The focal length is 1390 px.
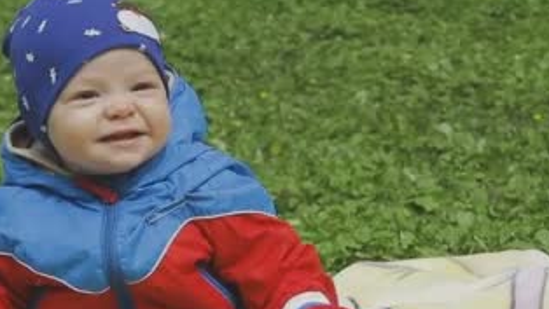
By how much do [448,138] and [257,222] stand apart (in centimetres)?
268

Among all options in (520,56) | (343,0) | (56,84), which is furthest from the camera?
(343,0)

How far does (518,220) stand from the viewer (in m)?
4.65

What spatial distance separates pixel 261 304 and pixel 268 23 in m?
5.19

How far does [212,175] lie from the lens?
121 inches

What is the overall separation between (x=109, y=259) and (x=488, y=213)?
6.85ft

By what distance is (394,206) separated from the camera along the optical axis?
15.9 ft

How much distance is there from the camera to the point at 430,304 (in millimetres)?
3824

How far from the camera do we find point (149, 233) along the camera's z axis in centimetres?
297

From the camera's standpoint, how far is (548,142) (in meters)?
5.49

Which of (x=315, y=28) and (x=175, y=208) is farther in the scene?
(x=315, y=28)

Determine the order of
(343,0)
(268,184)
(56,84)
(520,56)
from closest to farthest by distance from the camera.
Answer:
(56,84) < (268,184) < (520,56) < (343,0)

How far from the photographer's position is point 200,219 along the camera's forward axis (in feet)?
9.94

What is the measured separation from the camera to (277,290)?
2993 mm

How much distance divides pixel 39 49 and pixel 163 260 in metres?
0.53

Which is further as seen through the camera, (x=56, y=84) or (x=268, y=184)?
(x=268, y=184)

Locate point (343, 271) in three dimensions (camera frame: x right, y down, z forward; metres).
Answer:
(0.21, 0.36, 4.20)

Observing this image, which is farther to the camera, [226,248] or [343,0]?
[343,0]

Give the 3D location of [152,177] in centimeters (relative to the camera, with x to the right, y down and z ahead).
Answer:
(-26, 5, 303)

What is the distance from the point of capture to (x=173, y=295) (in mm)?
2997

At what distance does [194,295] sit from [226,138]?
2.96 m

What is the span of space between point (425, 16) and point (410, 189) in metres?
3.16

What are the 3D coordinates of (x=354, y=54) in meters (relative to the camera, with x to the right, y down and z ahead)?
(0.41, -0.52, 7.23)
